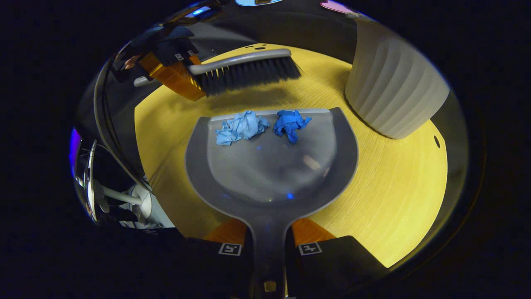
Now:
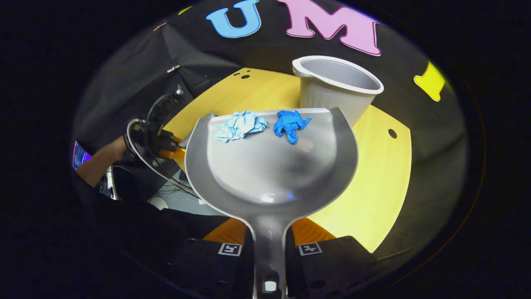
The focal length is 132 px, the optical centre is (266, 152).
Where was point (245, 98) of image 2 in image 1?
hidden
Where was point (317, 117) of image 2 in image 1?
moved
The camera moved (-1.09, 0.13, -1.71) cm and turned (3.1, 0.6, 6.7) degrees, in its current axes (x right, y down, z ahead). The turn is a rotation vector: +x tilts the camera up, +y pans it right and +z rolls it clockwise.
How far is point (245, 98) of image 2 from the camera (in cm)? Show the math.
Same point in image 1: hidden, so can't triangulate
Depth ≈ 45.3 cm
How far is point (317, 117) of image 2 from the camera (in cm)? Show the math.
Same point in image 1: it moved, so can't triangulate
Depth ≈ 18.2 cm
